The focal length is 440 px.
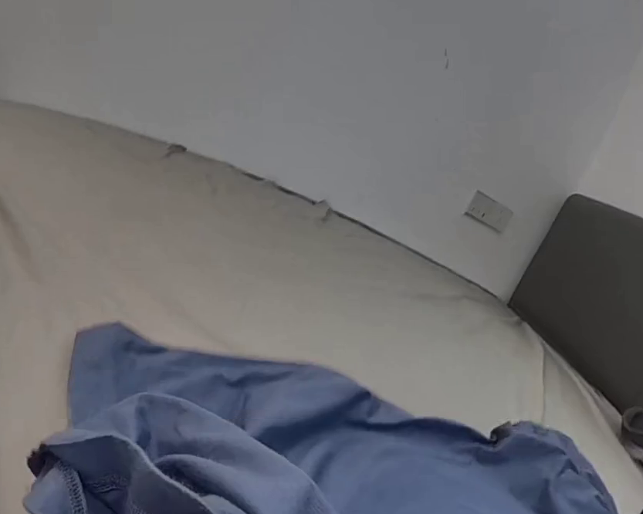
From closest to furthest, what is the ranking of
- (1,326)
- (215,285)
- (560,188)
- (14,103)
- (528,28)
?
(1,326), (215,285), (14,103), (528,28), (560,188)

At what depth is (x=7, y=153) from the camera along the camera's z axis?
0.656 metres

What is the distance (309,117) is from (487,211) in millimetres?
694

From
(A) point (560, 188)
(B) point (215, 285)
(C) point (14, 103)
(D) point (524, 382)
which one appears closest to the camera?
(B) point (215, 285)

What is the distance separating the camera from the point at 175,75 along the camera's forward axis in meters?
1.294

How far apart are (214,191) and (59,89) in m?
0.798

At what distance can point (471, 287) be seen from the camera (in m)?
1.426

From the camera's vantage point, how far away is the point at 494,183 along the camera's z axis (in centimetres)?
151.3

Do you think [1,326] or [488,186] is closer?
[1,326]

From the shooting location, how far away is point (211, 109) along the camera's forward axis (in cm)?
134.3

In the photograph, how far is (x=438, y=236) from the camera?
155.5 cm

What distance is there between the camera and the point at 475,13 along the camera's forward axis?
1.326 metres

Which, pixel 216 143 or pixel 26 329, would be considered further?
pixel 216 143

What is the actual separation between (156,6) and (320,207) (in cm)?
83.6

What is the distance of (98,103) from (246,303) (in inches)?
45.85

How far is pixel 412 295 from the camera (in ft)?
2.977

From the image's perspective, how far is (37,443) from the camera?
0.634ft

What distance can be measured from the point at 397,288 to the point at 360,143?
693 millimetres

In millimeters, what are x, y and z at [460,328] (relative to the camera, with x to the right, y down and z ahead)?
(283, 134, 860)

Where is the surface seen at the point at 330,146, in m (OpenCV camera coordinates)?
(0.035, -0.362, 1.423)

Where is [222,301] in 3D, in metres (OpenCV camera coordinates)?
(-0.107, 0.047, 0.468)

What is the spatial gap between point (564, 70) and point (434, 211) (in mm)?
745
